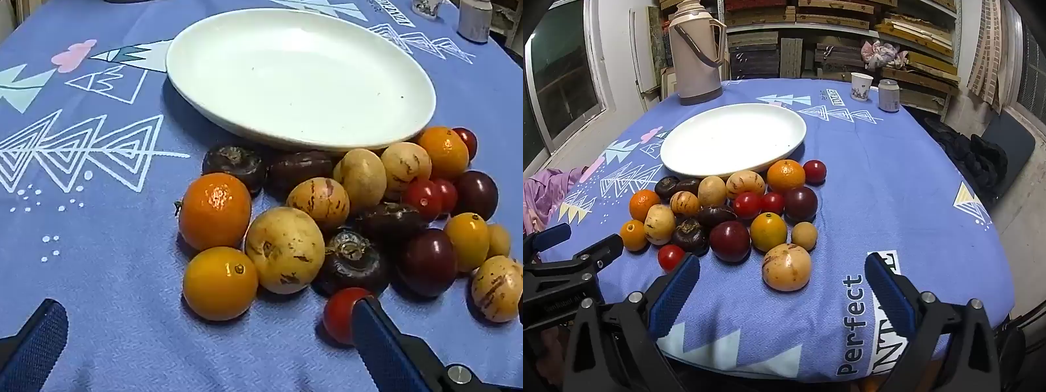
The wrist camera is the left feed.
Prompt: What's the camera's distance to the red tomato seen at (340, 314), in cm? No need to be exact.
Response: 16 cm

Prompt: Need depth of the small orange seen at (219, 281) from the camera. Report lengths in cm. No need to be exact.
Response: 16 cm

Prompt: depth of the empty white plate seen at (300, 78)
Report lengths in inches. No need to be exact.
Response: 13 in

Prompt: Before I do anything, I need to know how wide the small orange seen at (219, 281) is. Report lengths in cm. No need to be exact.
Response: 4 cm

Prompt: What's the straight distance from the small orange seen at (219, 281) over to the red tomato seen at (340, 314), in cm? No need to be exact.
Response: 6 cm

